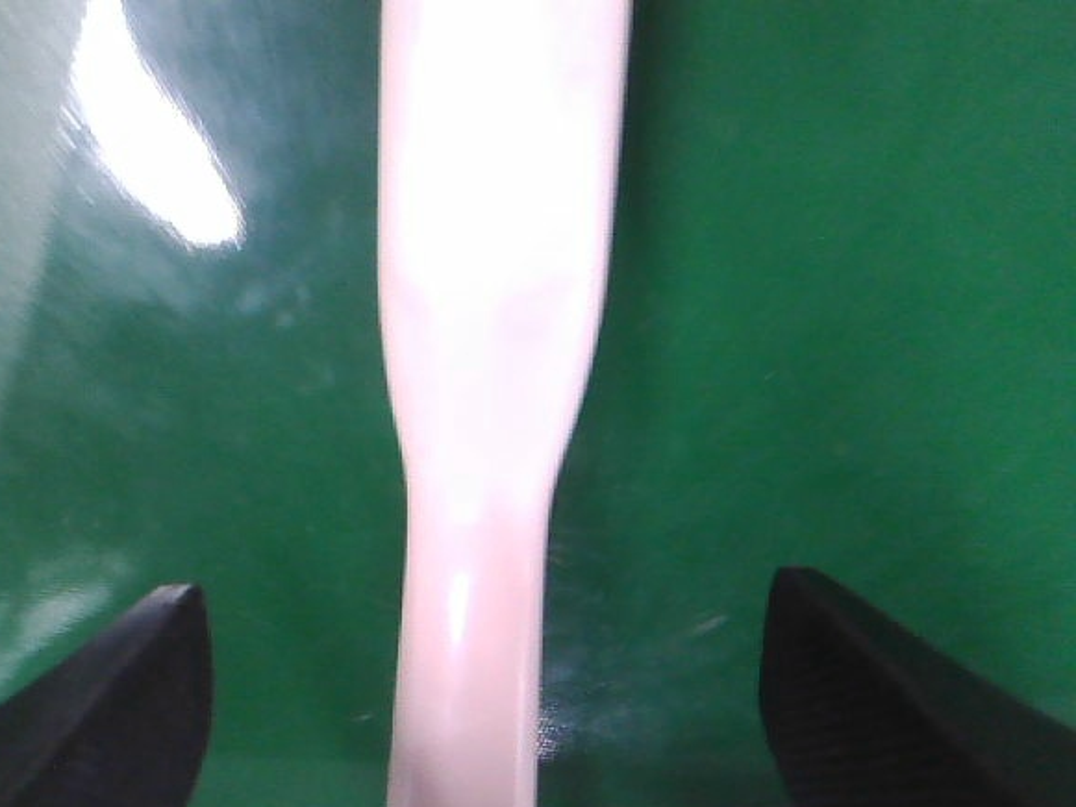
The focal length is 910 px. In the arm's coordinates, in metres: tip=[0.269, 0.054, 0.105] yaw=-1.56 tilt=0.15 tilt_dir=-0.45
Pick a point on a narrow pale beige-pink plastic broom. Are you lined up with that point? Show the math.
Narrow pale beige-pink plastic broom: pixel (502, 91)
Spot straight below the gripper: (472, 547)
Error right in the picture ≈ 0.005 m
Error up in the picture ≈ 0.073 m
Picture right, in the arm's axes = (cos(yaw), sin(yaw)) = (cos(-1.56), sin(-1.56)) = (0.011, -1.000)
Picture up, in the arm's axes = (-sin(yaw), cos(yaw)) = (1.000, 0.011)
Move = error right × picture right + error up × picture up = 0.005 × (0.011, -1.000) + 0.073 × (1.000, 0.011) = (0.073, -0.004) m
Target = tip + move = (0.269, 0.054) + (0.073, -0.004) = (0.342, 0.050) m
Distance to move = √(0.073² + (-0.004)²) = 0.073 m
Lined up (within 0.02 m)? 0.073 ≥ 0.02, so no
